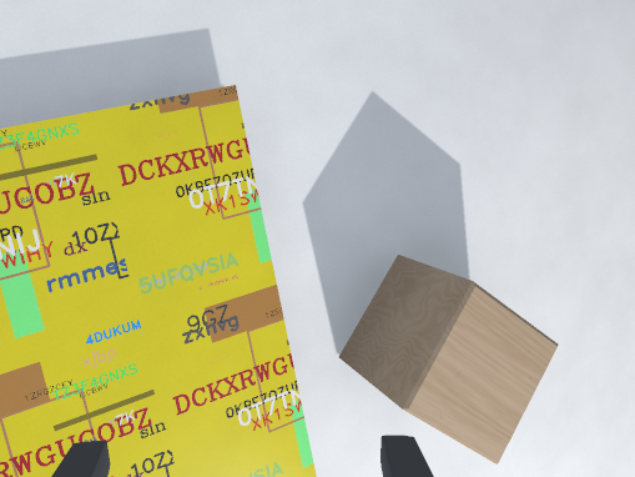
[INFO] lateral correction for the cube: 7.3 centimetres to the right
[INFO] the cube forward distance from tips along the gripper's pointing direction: 7.1 centimetres
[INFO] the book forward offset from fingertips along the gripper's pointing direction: 7.0 centimetres
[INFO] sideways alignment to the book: 5.1 centimetres to the left
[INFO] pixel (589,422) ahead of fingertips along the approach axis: 14.6 centimetres
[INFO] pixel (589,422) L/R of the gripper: right
